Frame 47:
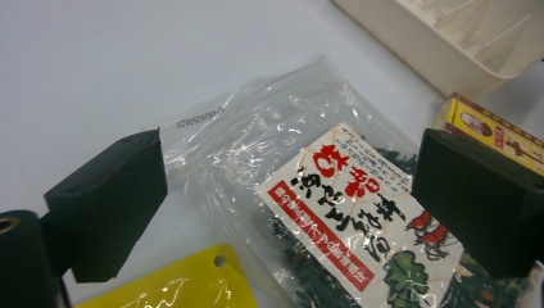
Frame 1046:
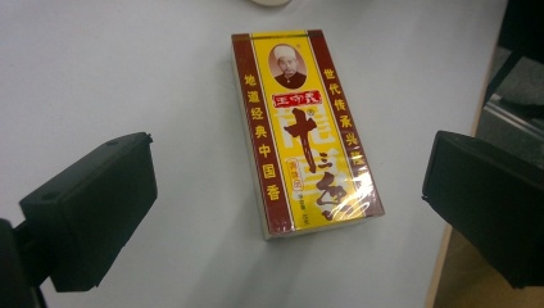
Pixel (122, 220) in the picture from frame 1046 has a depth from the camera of 73 mm.
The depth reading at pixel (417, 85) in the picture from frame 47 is 304 mm.
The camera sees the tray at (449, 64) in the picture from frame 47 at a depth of 275 mm.
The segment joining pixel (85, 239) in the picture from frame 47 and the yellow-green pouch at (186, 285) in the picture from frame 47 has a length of 104 mm.
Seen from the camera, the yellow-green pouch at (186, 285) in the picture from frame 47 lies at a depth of 150 mm.
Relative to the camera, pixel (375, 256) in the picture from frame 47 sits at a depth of 169 mm.
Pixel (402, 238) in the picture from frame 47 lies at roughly 177 mm from the camera.
